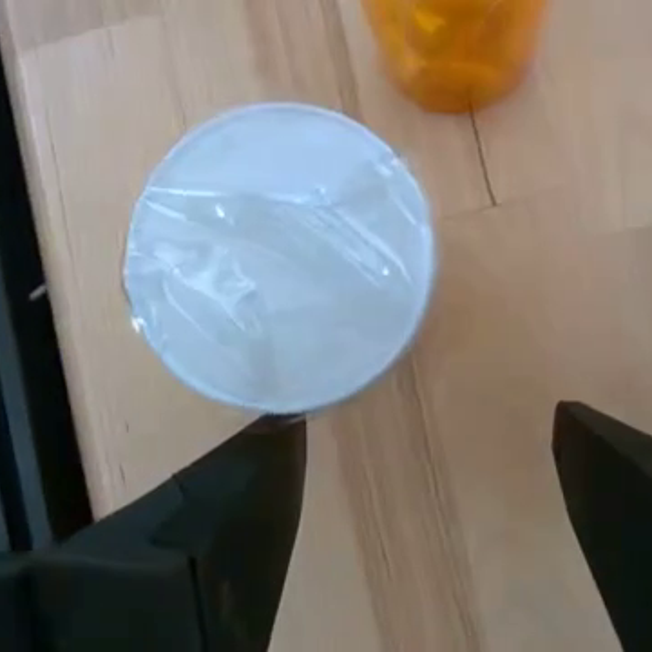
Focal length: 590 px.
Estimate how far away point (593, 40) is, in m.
0.142
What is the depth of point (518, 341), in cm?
14.3
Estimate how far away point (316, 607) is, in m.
0.148
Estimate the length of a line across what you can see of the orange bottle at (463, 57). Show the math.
True size ≈ 3.5 cm
Edges: (381, 57), (529, 57)
Apparent size = 529 - 381 = 148 px
